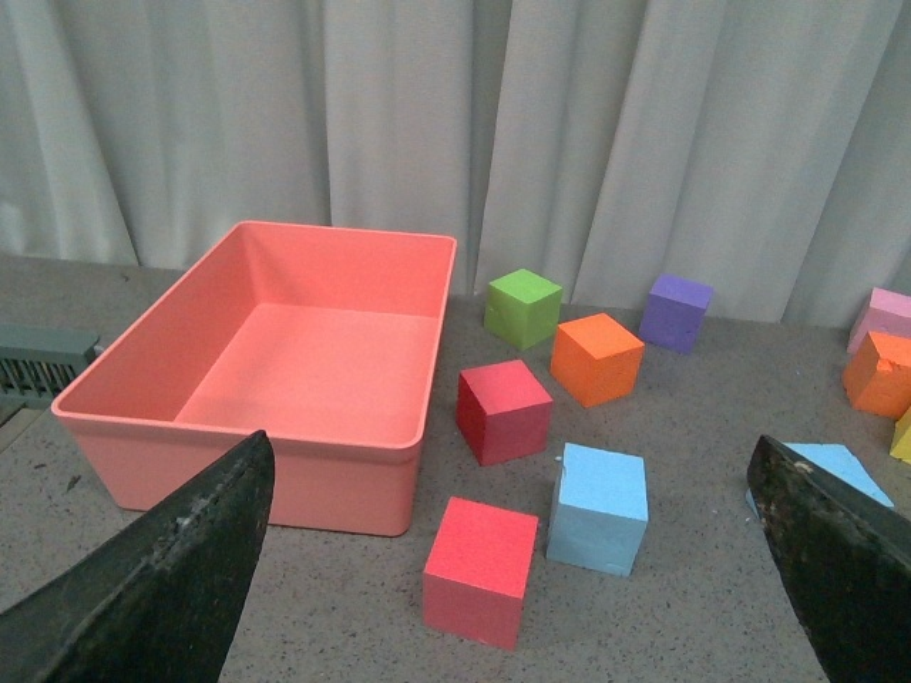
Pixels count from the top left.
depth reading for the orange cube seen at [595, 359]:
52.7 centimeters.
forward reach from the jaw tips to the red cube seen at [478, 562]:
15.2 centimeters.
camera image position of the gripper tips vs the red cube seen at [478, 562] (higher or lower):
Higher.
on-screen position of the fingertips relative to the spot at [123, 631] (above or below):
Above.
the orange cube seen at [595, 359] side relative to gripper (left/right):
Right.
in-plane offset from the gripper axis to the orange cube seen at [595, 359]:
Right: 12.1 centimeters / down: 20.4 centimeters.
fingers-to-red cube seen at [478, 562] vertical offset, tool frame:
Down: 21.4 centimeters.
